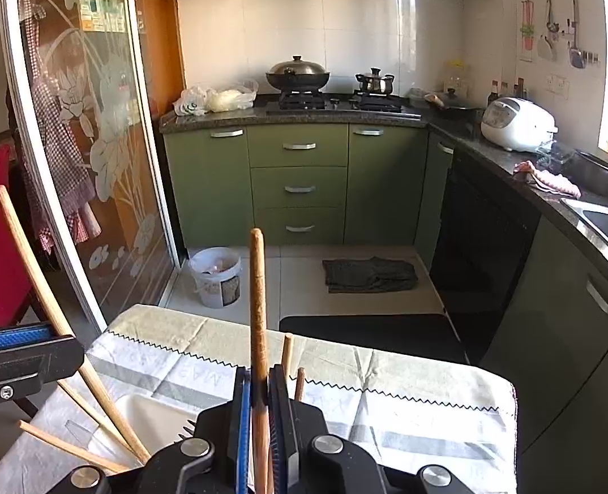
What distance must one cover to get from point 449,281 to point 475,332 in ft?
0.99

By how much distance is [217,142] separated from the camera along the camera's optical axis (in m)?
1.54

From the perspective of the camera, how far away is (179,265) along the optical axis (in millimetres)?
1801

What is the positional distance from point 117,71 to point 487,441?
148.2 centimetres

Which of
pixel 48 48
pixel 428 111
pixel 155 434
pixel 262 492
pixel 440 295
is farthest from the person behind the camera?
pixel 428 111

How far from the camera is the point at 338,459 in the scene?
0.07 m

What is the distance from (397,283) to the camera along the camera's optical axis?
1718 millimetres

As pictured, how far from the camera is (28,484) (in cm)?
23.3

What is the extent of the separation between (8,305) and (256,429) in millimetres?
1239

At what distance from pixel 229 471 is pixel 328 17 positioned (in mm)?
2157

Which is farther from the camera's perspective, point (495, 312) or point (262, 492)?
point (495, 312)

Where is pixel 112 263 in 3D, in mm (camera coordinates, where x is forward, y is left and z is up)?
(1069, 650, -44)

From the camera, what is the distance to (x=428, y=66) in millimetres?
1850

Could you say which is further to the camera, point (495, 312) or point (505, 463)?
point (495, 312)

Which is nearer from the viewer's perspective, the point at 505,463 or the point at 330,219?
the point at 505,463

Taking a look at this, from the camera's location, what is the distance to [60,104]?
0.74 m

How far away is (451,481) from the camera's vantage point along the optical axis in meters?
0.06

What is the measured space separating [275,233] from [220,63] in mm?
1063

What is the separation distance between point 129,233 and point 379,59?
1.67 m

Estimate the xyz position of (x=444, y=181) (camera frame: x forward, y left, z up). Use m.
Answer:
(1.435, -0.619, 0.297)

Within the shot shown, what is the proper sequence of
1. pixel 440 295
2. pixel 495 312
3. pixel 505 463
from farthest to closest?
1. pixel 440 295
2. pixel 495 312
3. pixel 505 463

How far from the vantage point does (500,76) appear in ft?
4.88

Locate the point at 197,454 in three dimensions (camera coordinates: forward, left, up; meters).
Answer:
(0.068, 0.024, -0.048)
